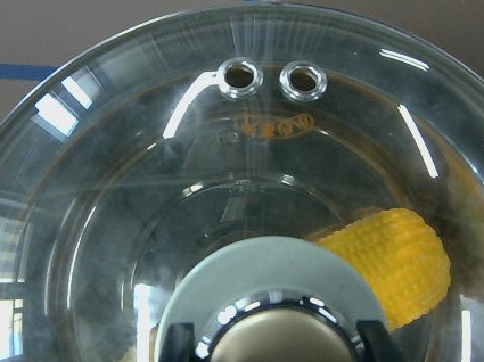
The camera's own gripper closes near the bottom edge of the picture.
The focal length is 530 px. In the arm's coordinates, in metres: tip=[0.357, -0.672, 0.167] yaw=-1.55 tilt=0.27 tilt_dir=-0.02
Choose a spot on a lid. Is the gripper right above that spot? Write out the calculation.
Lid: pixel (207, 129)
Where the gripper would land: (274, 351)
Offset right in the image: about -0.022 m
Offset up in the image: about 0.085 m
Image right, in the arm's axes = (cos(yaw), sin(yaw)) = (cos(-1.55), sin(-1.55)) = (0.021, -1.000)
Image up, in the arm's axes = (-sin(yaw), cos(yaw)) = (1.000, 0.021)
Move = offset right * image right + offset up * image up = -0.022 * (0.021, -1.000) + 0.085 * (1.000, 0.021) = (0.085, 0.024) m
Goal = tip + move = (0.357, -0.672) + (0.085, 0.024) = (0.442, -0.648) m
Length of the move = sqrt(0.085^2 + 0.024^2) = 0.088 m
Lined up (within 0.02 m)? 0.088 >= 0.02, so no
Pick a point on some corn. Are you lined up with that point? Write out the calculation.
Corn: pixel (395, 251)
Where the gripper would land: (274, 351)
Offset right in the image: about 0.059 m
Offset up in the image: about 0.028 m
Image right, in the arm's axes = (cos(yaw), sin(yaw)) = (cos(-1.55), sin(-1.55)) = (0.021, -1.000)
Image up, in the arm's axes = (-sin(yaw), cos(yaw)) = (1.000, 0.021)
Move = offset right * image right + offset up * image up = 0.059 * (0.021, -1.000) + 0.028 * (1.000, 0.021) = (0.029, -0.058) m
Goal = tip + move = (0.357, -0.672) + (0.029, -0.058) = (0.386, -0.730) m
Length of the move = sqrt(0.029^2 + (-0.058)^2) = 0.065 m
Lined up (within 0.02 m)? 0.065 >= 0.02, so no
